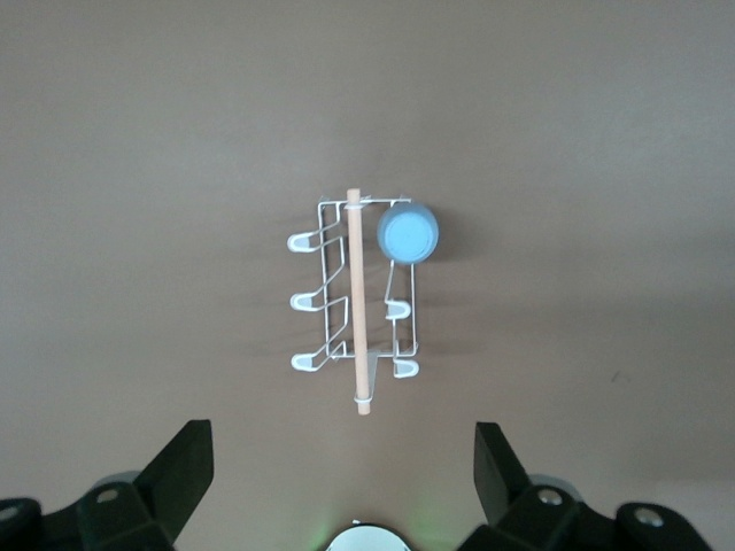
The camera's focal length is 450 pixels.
[request] What's nearer the camera in this picture, the surface at [417, 253] or the surface at [509, 528]?
[reply] surface at [509, 528]
[request] Please tell me the depth of the surface at [461, 54] as seen from the camera. Answer in m. Leave out the unit.
[reply] 0.588
[request] The surface at [702, 344] is how far from the camera, in m? Leave out the unit.
[reply] 0.639
[request] What distance separates the surface at [300, 502] from the surface at [559, 142], in m? Leave out the unit.
[reply] 0.680
[request] Work out how far the surface at [300, 502] is from the camera's viewpoint. Answer in m. Leave out the unit.
[reply] 0.732
[request] I want to know how far the surface at [555, 292] is from the camera. Answer in m. Leave out the unit.
[reply] 0.639
[request] How far does the surface at [702, 344] sit from the surface at [555, 292], in m? Leave out the unit.
[reply] 0.228
[request] Say the depth of the surface at [559, 142]. Answer in m. Leave out the unit.
[reply] 0.600
